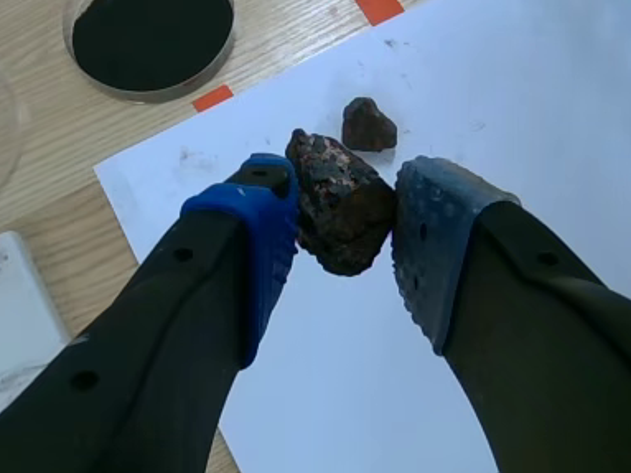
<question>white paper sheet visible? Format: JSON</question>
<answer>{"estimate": true}</answer>
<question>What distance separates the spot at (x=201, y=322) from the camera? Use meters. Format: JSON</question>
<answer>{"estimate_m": 0.097}</answer>
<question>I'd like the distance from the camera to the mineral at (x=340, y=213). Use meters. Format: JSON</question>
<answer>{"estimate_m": 0.132}</answer>
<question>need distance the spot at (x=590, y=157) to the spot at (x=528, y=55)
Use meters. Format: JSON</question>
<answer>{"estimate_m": 0.061}</answer>
